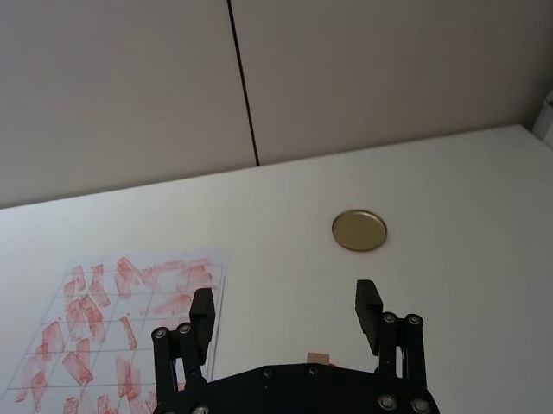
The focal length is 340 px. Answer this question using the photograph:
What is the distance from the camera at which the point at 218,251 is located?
408mm

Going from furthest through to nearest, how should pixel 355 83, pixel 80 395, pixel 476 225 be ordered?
pixel 355 83, pixel 476 225, pixel 80 395

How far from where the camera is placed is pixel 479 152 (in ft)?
1.545

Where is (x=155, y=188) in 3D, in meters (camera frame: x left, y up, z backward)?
(0.176, 0.028, -0.500)

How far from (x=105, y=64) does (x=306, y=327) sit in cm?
37.3

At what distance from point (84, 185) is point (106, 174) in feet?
0.142

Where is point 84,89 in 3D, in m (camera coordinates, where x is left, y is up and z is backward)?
(0.236, 0.146, -0.415)

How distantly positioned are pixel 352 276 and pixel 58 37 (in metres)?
0.417

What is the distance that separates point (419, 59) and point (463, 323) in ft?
1.034

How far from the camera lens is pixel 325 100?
17.85 inches

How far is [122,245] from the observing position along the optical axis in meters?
0.429

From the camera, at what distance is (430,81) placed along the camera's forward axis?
446mm

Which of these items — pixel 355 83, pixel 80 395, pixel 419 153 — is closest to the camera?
pixel 80 395

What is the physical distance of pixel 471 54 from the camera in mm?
425

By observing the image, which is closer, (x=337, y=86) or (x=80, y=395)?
(x=80, y=395)

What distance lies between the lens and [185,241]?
0.423 m

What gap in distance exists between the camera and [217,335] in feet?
1.113

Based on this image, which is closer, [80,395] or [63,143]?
[80,395]

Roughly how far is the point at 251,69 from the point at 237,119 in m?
0.071

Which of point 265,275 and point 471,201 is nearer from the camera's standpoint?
point 265,275

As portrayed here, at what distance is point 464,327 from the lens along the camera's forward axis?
32.0cm

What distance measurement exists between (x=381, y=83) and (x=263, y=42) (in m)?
0.163

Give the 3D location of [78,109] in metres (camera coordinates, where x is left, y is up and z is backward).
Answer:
(0.253, 0.126, -0.432)
